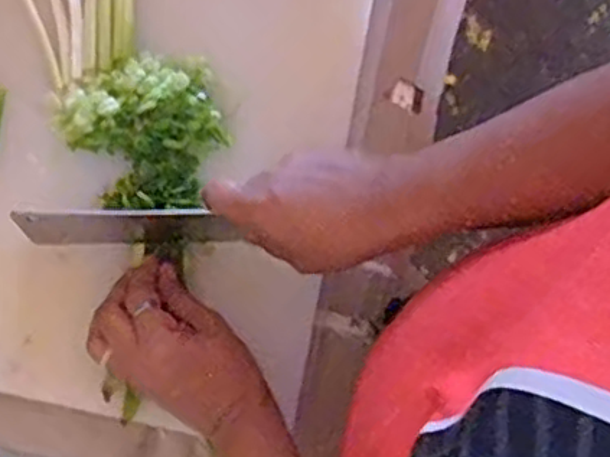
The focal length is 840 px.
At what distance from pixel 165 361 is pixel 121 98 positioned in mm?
194

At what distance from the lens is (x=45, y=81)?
1.972ft

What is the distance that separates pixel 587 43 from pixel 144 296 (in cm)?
124.6

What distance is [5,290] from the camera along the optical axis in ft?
1.90

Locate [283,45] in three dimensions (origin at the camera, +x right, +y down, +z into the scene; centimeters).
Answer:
(-1.8, -14.0, 63.5)

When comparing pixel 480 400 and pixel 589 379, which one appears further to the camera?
pixel 480 400

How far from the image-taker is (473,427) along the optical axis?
0.965ft

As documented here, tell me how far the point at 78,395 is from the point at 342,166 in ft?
0.81

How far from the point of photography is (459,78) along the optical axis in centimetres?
151.3

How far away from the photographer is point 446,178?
474mm

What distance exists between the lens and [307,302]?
0.63 meters

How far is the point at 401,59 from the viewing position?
2.168 ft

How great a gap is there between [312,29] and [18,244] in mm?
274

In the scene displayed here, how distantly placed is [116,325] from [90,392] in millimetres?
67

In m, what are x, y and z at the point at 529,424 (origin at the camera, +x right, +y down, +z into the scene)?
(0.069, 0.061, 0.275)

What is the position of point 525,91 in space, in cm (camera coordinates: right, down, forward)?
(38.5, -24.7, 154.2)

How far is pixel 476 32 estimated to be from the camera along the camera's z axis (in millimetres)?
1525

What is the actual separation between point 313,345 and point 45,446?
20.4 centimetres

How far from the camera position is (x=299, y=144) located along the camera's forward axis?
0.62 meters
